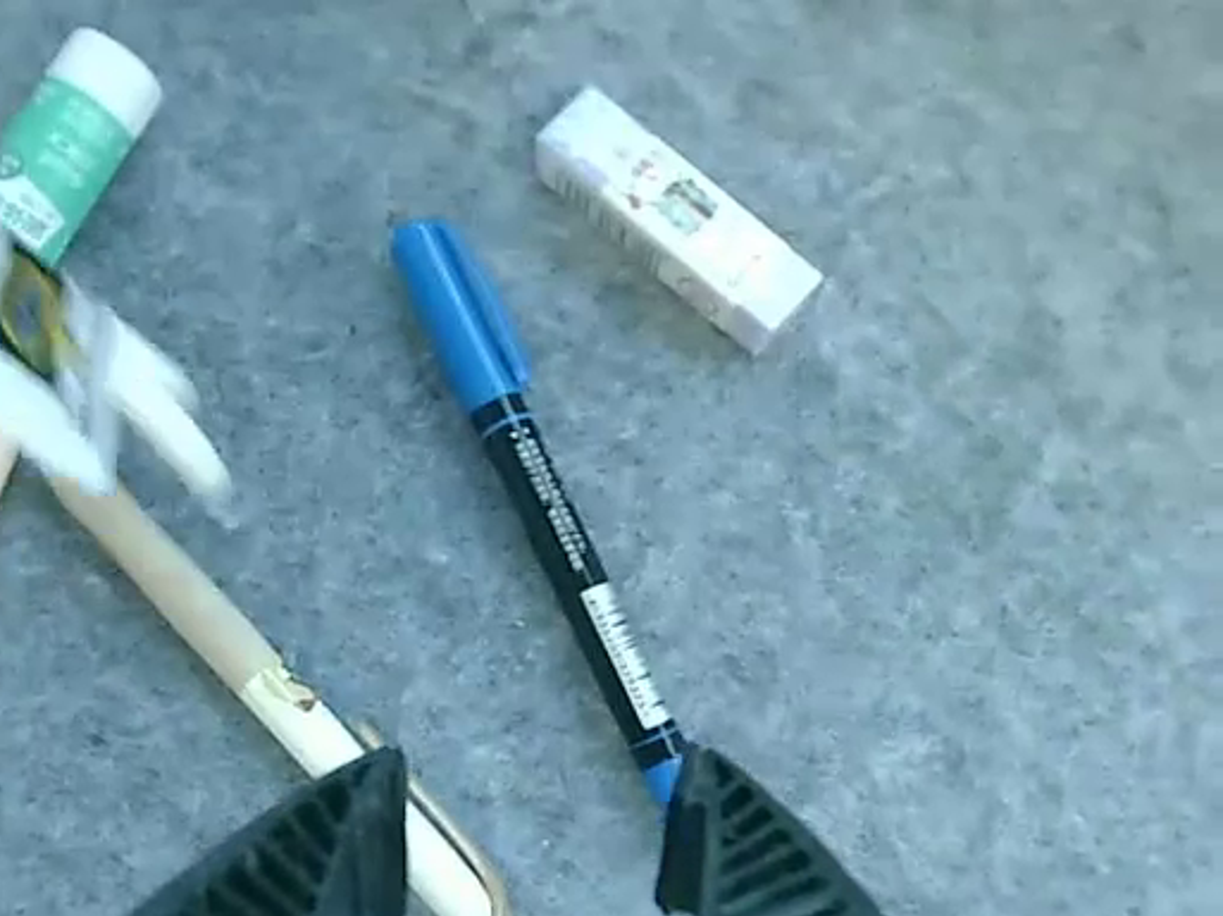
Input: Depth to the small white eraser box, please.
A) 0.204 m
B) 0.519 m
C) 0.326 m
D) 0.128 m
Output: A)
Input: Sanity check: how long is the small white eraser box really?
A) 0.337 m
B) 0.105 m
C) 0.188 m
D) 0.059 m
Output: D)
